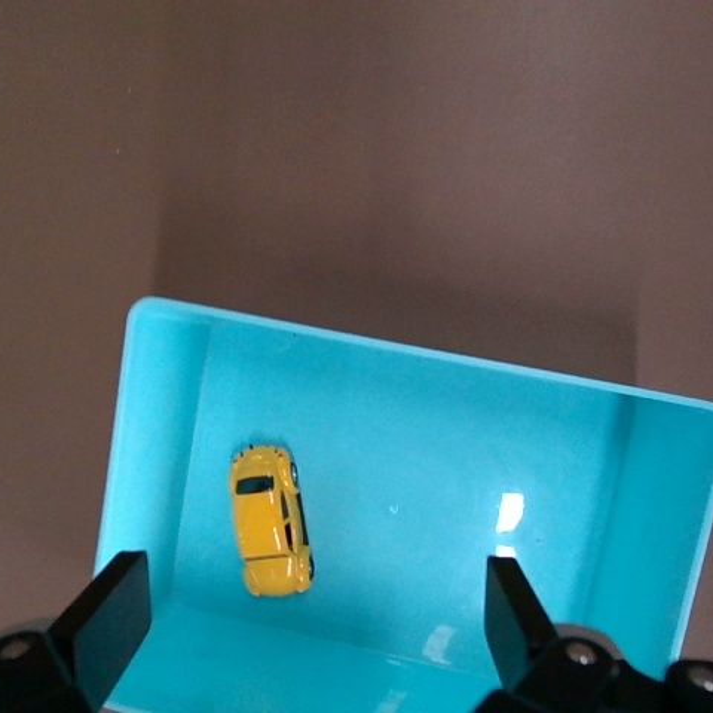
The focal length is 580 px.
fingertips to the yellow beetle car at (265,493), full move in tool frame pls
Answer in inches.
It's 2.0in to the left, 2.1in down and 8.3in forward.

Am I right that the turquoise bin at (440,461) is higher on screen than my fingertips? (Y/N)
Y.

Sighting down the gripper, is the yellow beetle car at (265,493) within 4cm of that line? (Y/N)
N

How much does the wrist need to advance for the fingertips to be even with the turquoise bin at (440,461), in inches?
Approx. 9.2in.

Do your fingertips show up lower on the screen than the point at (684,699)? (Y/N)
N.

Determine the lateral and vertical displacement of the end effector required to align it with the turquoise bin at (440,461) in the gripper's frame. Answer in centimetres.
To line the gripper up with the turquoise bin at (440,461) in its own frame, it should move 6.9cm to the right and 3.9cm down.

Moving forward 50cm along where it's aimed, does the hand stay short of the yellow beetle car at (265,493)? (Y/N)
N

